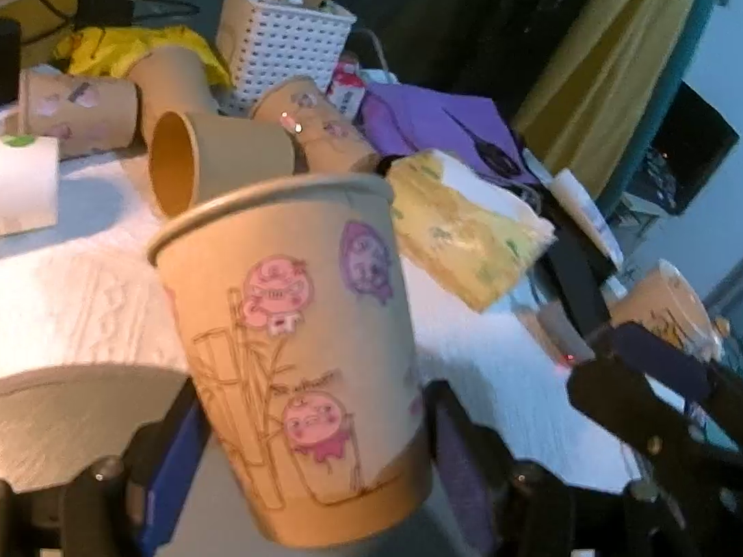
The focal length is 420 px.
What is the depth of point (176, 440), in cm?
8.7
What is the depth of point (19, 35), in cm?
21.0
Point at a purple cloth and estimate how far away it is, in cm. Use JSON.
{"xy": [406, 120], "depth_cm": 39.2}
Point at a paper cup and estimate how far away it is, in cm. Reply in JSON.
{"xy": [284, 280], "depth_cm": 8.8}
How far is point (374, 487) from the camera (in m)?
0.09
